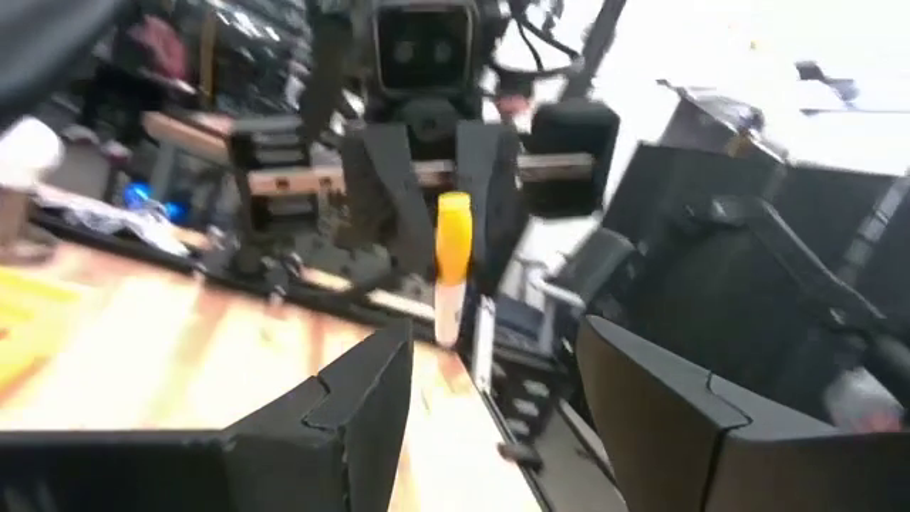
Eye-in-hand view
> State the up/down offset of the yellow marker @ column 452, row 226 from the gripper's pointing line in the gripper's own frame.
up by 0.012 m
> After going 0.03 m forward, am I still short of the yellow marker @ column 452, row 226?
yes
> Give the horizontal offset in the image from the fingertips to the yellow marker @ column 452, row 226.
left by 0.012 m
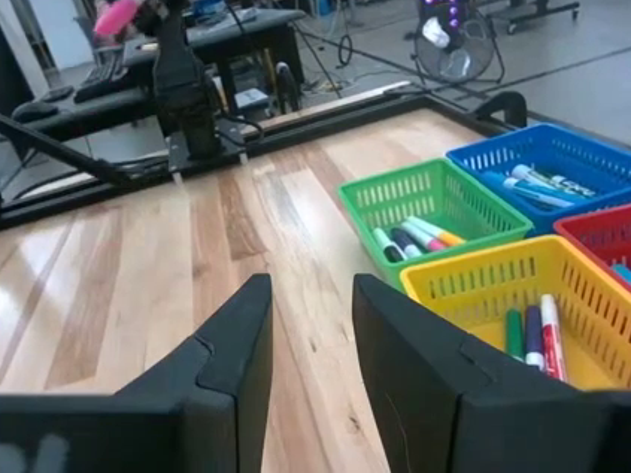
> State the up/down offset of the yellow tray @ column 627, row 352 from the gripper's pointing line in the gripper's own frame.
down by 0.117 m
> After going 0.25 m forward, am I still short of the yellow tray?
no
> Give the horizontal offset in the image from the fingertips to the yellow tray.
right by 0.194 m
